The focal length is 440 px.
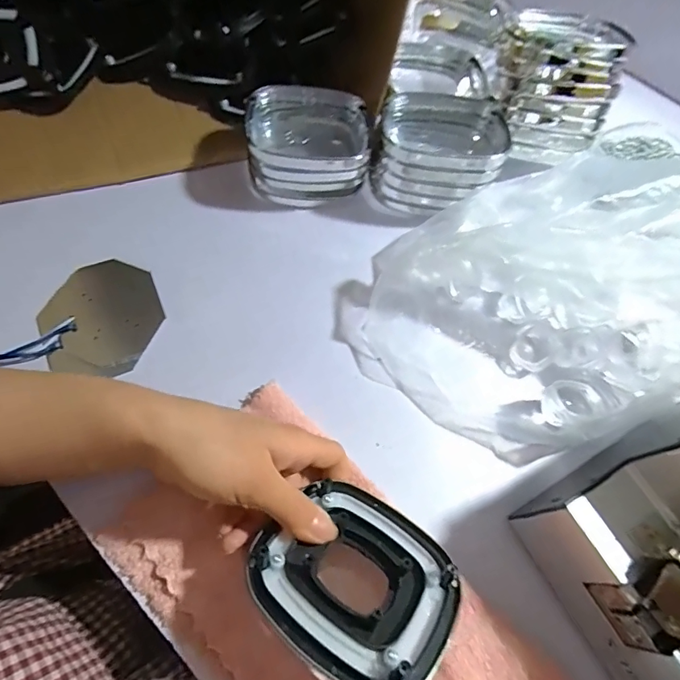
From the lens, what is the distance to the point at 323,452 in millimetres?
290

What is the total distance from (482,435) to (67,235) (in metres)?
0.458

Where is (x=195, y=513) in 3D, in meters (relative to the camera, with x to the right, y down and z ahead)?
(-0.099, 0.119, 0.302)

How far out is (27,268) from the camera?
48.4 centimetres

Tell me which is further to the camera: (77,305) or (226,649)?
(77,305)

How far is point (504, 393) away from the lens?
0.377m

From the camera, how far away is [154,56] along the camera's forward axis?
1.557 feet

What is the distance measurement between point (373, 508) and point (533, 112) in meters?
0.427

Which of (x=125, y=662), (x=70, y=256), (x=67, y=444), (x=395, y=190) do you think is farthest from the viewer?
(x=70, y=256)

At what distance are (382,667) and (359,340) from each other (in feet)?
0.763

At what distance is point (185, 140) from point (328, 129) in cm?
15.8

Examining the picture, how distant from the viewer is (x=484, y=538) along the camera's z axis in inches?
12.68

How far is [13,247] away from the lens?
1.494 ft

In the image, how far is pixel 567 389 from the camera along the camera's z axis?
0.356m

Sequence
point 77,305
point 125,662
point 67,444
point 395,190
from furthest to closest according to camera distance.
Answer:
point 395,190 > point 77,305 > point 125,662 > point 67,444

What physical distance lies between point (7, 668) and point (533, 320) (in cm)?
43.1

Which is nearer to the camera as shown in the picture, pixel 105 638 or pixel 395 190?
pixel 105 638

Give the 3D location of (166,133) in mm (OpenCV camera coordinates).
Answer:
(-188, -224, 475)

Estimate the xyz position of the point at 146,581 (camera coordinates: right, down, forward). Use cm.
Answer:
(-12.3, 15.5, 28.1)

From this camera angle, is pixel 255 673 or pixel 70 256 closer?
pixel 255 673

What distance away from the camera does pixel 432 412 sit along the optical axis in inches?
14.25

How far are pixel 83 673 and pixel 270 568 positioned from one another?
0.396ft

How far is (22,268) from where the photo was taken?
1.571 ft
